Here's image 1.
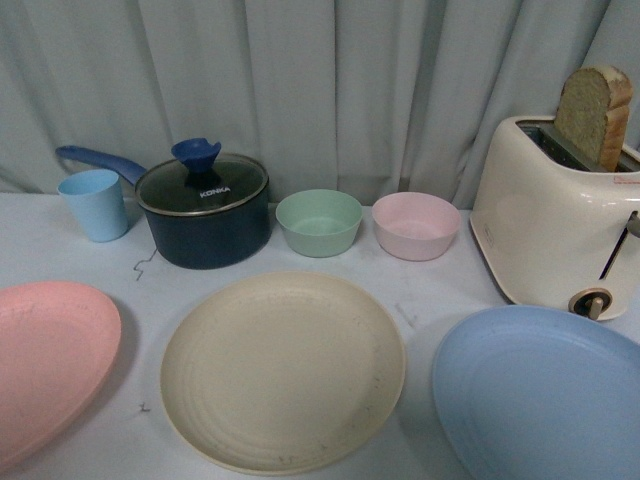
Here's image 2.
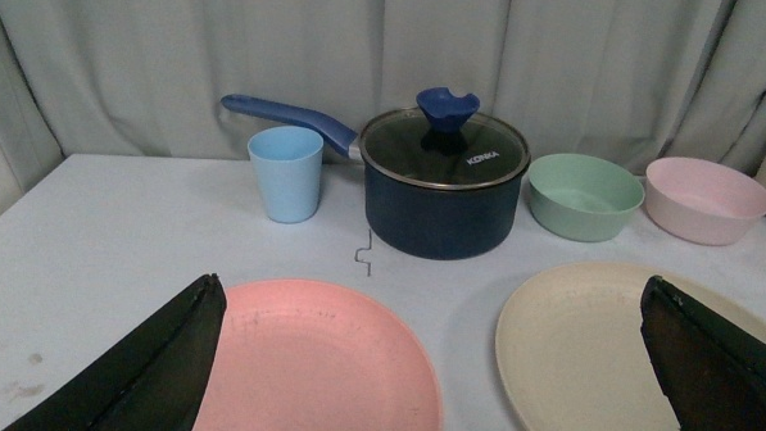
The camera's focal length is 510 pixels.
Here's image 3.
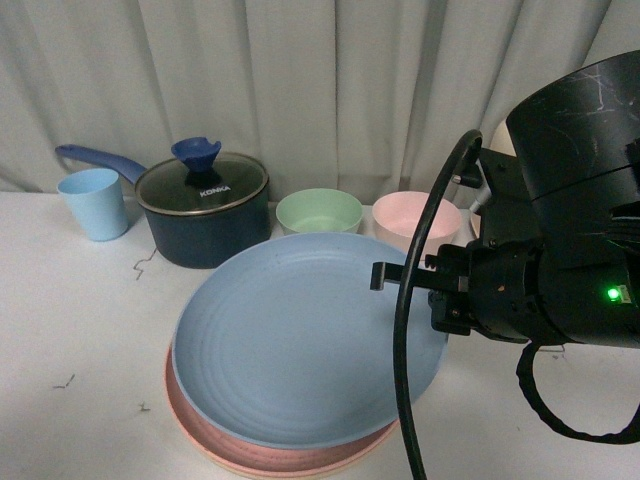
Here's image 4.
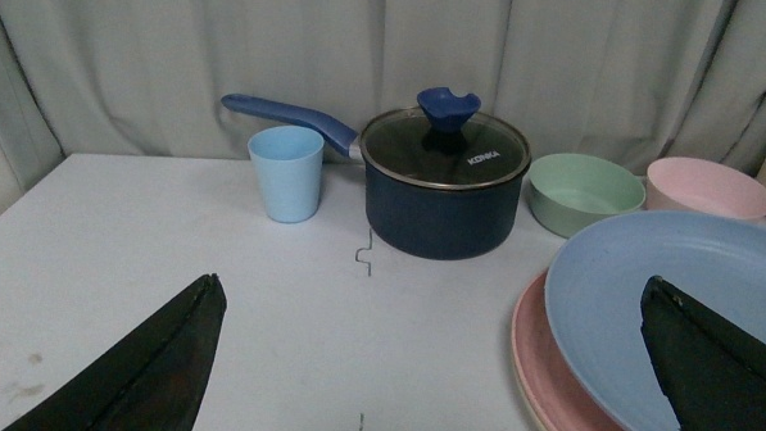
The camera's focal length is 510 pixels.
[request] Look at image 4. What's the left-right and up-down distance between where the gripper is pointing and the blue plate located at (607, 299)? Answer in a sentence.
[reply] I'd say 18.9 centimeters to the right and 24.2 centimeters down.
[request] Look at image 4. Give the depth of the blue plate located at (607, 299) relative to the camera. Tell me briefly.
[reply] Maybe 43.4 centimeters.
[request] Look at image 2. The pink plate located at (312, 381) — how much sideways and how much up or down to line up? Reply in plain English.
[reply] 5.5 centimeters to the left and 25.1 centimeters down in the end effector's frame.
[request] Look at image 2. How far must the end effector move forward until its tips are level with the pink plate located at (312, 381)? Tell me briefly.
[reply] Looks like 17.0 centimeters.
